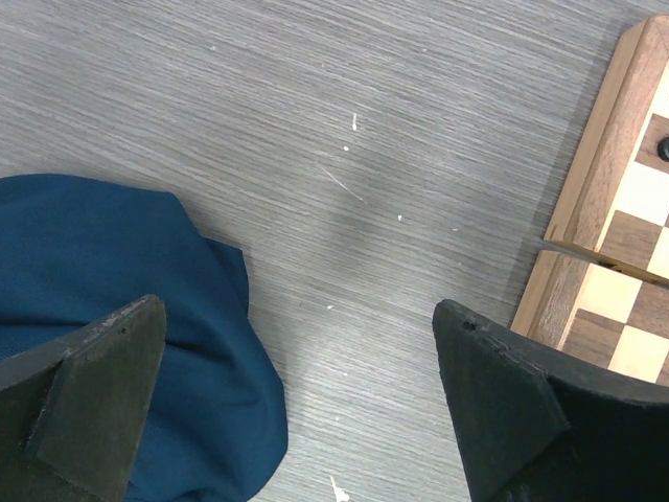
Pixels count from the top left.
The distance from the camera to the board @ x=594, y=178 is 274 millimetres.
The camera sees the spot at pixel x=389, y=312 at a depth of 296 millimetres.
The segment joining the spot at pixel x=593, y=231 and the board @ x=594, y=178 has a length of 31 millimetres.
Of the spot at pixel x=102, y=97 and the spot at pixel x=85, y=287, the more distant from the viewpoint is the spot at pixel x=102, y=97.
